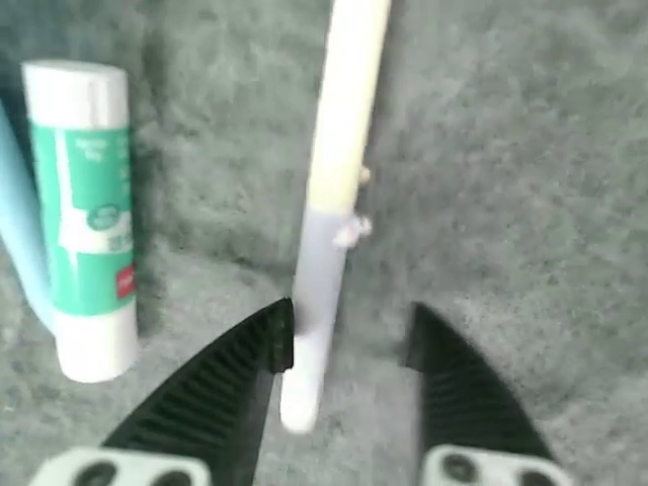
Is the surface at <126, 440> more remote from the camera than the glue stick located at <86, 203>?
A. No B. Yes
A
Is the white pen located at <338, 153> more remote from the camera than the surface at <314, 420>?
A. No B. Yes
A
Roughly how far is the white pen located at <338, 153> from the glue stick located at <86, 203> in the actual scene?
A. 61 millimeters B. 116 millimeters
A
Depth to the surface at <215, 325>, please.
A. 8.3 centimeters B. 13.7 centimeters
B
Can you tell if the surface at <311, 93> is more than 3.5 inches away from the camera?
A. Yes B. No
A
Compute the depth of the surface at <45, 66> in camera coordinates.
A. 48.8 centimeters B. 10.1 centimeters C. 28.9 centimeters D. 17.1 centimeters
B
